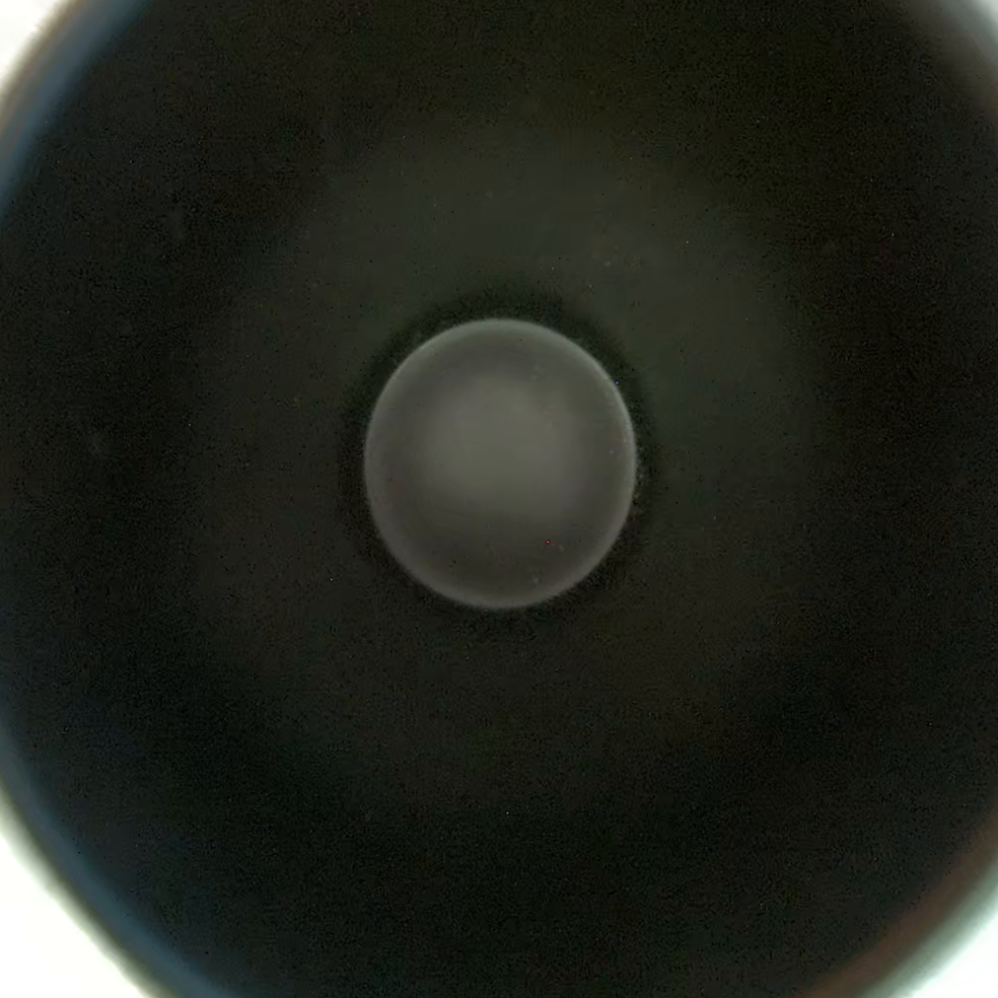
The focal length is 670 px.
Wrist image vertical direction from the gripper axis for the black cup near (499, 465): Up
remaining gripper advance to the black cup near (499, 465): 0.07 m
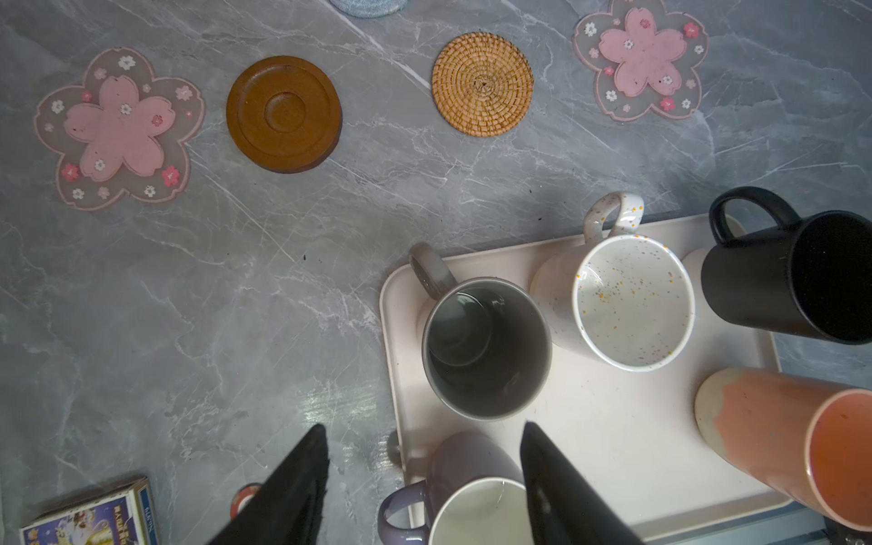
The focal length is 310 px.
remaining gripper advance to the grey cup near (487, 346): 0.16 m
